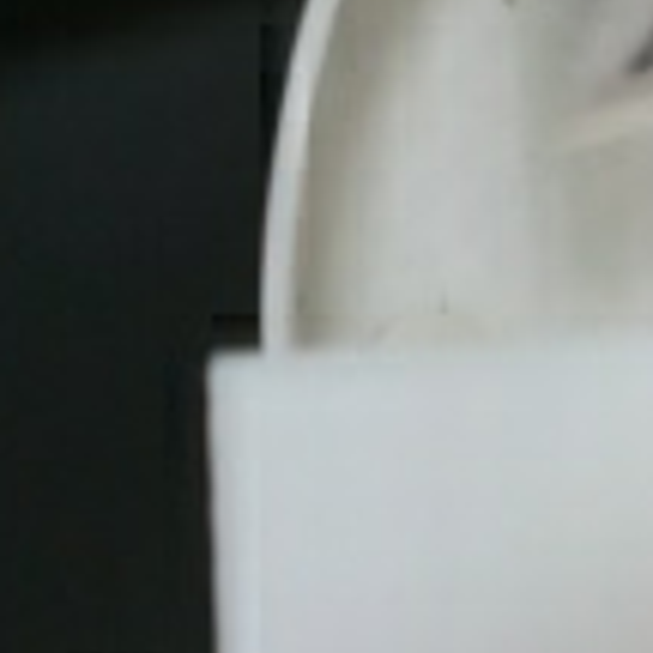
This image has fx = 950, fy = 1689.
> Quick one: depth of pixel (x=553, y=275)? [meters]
~0.145 m
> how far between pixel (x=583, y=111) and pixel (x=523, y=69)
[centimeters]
~3.6 cm
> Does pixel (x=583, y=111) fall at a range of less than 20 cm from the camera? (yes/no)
Yes
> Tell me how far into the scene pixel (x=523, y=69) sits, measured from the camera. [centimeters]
~14.1 cm
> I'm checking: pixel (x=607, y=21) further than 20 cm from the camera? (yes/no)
No
